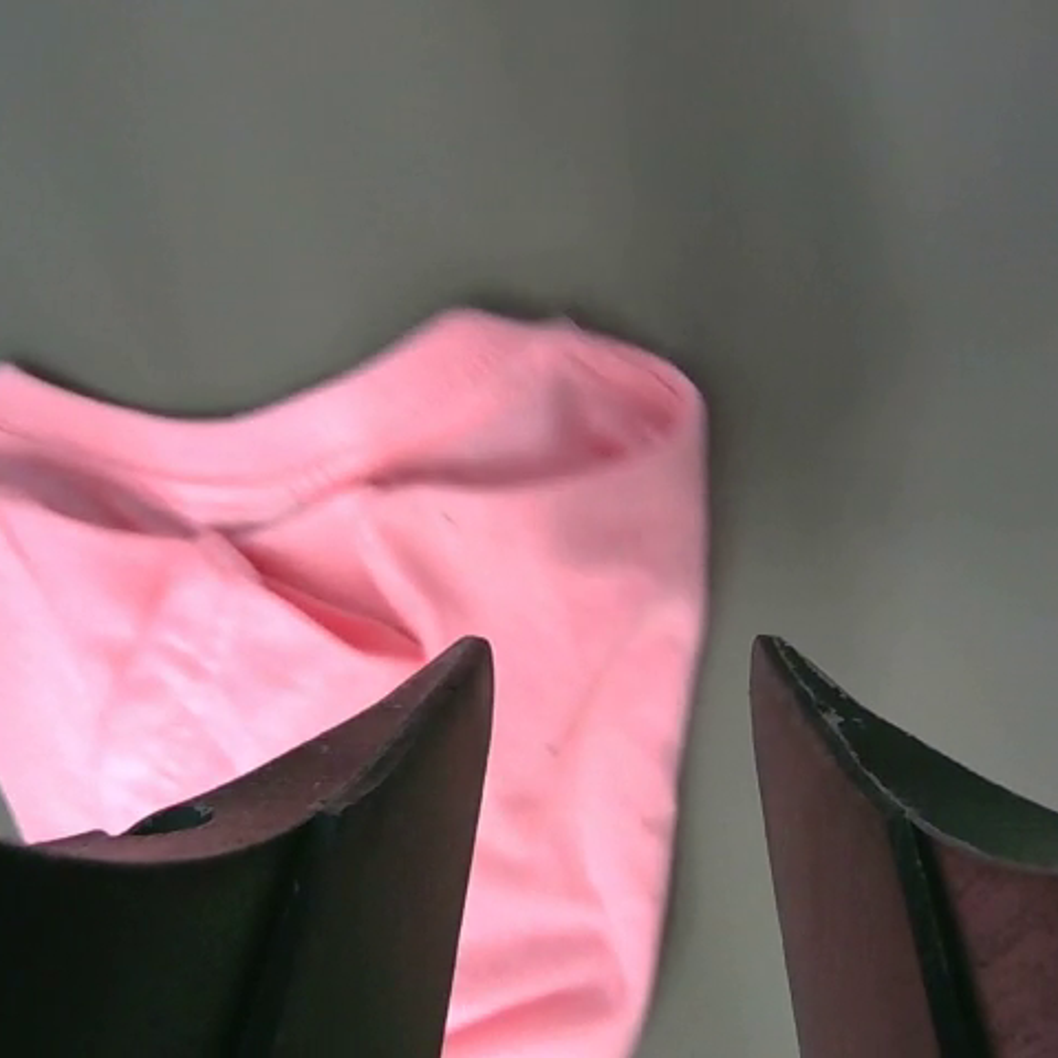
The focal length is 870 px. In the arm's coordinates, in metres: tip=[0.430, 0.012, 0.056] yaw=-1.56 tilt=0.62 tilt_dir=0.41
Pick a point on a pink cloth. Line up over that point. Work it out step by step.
Pink cloth: pixel (173, 600)
Spot straight below the gripper: (666, 586)
Error right in the image ≈ -0.125 m
Error up in the image ≈ -0.017 m
Image right, in the arm's axes = (cos(yaw), sin(yaw)) = (cos(-1.56), sin(-1.56)) = (0.011, -1.000)
Image up, in the arm's axes = (-sin(yaw), cos(yaw)) = (1.000, 0.011)
Move = error right · image right + error up · image up = -0.125 · (0.011, -1.000) + (-0.017) · (1.000, 0.011) = (-0.018, 0.125) m
Target = tip + move = (0.430, 0.012) + (-0.018, 0.125) = (0.412, 0.137) m
Distance to move = √((-0.018)² + 0.125²) = 0.126 m
Lined up to begin with (within 0.02 m)? 0.126 ≥ 0.02, so no
